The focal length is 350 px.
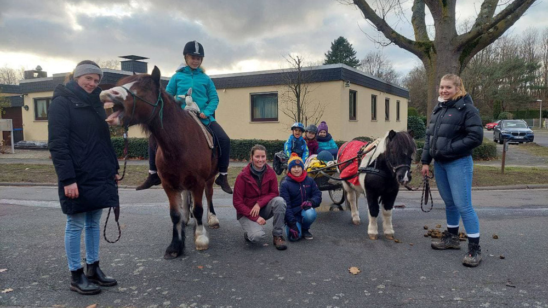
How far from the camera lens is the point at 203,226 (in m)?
4.78

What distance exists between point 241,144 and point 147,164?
4002mm

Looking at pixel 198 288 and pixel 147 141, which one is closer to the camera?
pixel 198 288

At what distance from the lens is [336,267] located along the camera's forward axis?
158 inches

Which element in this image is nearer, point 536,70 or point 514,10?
point 514,10

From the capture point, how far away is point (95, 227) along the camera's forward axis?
3.55 metres

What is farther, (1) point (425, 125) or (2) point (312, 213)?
(1) point (425, 125)

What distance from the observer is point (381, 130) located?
23.0m

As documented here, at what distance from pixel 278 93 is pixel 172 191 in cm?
1447

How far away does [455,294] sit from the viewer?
10.8 ft

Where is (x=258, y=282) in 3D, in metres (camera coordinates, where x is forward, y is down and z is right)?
(3.63, 1.34, -0.16)

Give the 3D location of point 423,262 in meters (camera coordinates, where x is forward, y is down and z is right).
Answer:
(4.11, 1.29, 1.78)

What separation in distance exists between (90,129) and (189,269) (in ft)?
6.12

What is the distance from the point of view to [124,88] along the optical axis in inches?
139

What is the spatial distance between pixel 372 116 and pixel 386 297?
19672 millimetres

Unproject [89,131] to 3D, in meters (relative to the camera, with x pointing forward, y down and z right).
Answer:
(3.36, -0.22, -1.79)

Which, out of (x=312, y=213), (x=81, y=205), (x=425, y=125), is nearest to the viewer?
(x=81, y=205)

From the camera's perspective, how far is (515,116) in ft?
181

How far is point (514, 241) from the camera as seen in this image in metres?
4.82

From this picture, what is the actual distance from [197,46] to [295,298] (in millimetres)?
3626

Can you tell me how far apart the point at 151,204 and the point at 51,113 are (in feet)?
15.4

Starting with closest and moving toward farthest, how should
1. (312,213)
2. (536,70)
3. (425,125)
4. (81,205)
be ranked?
1. (81,205)
2. (312,213)
3. (425,125)
4. (536,70)

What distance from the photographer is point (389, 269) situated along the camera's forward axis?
3924 mm
